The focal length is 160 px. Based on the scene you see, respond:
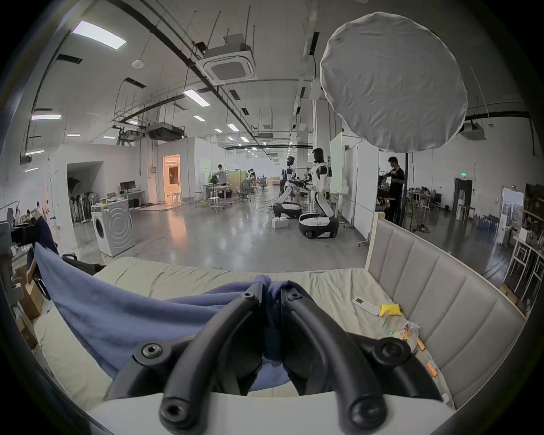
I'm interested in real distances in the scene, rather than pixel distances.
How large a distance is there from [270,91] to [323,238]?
6.215 meters

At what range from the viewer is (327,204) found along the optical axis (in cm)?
273.1

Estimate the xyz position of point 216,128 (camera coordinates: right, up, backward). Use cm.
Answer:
(-273.1, 435.7, -683.1)

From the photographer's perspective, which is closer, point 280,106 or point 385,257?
point 385,257

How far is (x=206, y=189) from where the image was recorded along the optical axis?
21.724 feet

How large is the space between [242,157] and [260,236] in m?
5.230

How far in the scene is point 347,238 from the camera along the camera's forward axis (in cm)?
276.6

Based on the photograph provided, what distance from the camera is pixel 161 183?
641.4 centimetres

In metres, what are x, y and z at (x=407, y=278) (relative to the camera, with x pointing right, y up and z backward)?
(0.613, -0.273, -0.524)

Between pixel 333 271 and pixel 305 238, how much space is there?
189.5 centimetres

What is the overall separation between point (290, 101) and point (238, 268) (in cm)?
697.1

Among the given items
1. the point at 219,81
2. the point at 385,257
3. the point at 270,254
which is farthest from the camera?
the point at 219,81

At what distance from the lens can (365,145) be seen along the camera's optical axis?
7.941 ft

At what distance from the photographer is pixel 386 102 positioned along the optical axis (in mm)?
559

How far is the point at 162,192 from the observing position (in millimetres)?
6484

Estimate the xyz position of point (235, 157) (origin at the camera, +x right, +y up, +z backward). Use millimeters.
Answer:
(-1683, 2771, -6996)

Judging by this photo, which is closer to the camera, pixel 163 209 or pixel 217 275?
pixel 217 275

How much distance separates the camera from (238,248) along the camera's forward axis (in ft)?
8.131

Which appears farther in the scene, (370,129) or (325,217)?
(325,217)

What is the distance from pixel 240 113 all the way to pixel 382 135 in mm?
7426

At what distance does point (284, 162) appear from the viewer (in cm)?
699.4

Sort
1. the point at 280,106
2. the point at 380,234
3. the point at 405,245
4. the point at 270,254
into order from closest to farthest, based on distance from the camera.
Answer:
the point at 405,245
the point at 380,234
the point at 270,254
the point at 280,106

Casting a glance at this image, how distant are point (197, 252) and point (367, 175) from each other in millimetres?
3099
